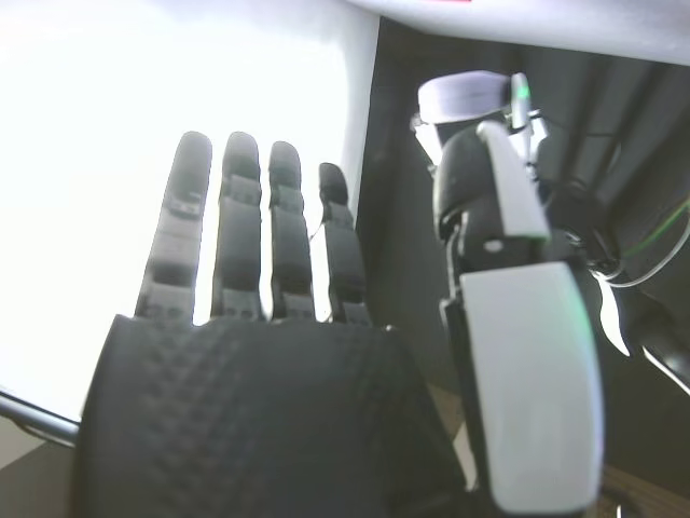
Input: Assess if the spot at <613, 124> is at a larger distance from the camera than the spot at <675, 392>. Reply YES or NO.
Output: NO
Input: Of the spot at <591, 132> and the spot at <5, 406>, which lies nearer to the camera?
Output: spot at <5, 406>
Input: Has the spot at <634, 181> got more than 0.49 meters of space between it and the camera? Reply YES or NO.
Output: YES
Input: If I drew a straight line from the spot at <634, 181> to the spot at <613, 83>, how long would it be, in meters?
Output: 0.24
Input: Measure the spot at <629, 200> to the spot at <613, 124>, straight line. Answer in meters.
Output: 0.19
Input: What's the depth to the spot at <629, 200>, in meters?
Output: 0.88
